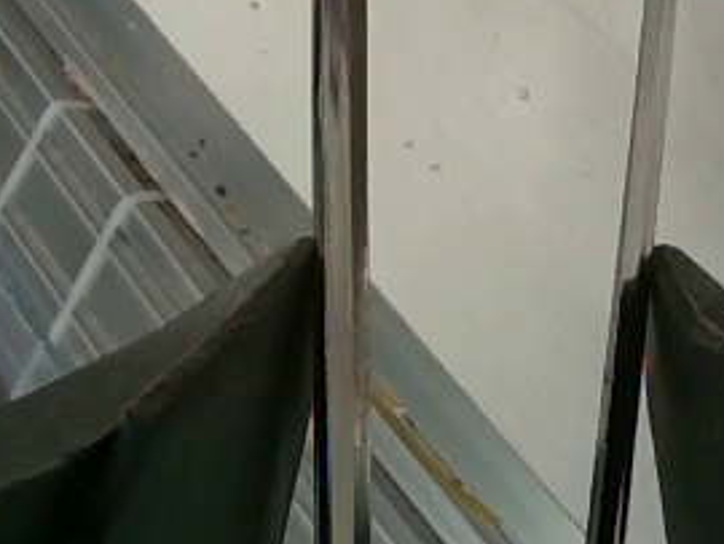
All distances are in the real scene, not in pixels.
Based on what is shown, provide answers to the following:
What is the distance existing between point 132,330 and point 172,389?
0.272m

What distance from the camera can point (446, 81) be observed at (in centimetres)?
27.4

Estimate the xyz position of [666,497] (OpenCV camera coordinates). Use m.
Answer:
(0.036, 0.027, 0.125)

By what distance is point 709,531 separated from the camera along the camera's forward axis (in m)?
0.097

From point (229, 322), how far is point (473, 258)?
0.164 meters

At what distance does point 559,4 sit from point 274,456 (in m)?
0.163

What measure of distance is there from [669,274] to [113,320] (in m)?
0.267

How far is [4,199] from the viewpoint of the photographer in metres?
0.400

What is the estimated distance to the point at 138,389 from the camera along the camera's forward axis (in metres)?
0.097

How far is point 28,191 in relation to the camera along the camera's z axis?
393 millimetres

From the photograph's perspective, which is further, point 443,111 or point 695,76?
point 443,111

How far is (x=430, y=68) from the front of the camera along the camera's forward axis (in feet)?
0.908

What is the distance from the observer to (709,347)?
101mm

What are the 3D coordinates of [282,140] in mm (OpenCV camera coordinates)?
(-22, -39, 311)

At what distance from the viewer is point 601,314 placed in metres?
0.250

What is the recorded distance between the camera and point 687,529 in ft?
0.358

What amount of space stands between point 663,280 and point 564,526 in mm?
149

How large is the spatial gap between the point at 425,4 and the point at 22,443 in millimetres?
213

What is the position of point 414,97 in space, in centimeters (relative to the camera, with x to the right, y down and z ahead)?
(1.4, -4.7, 28.1)
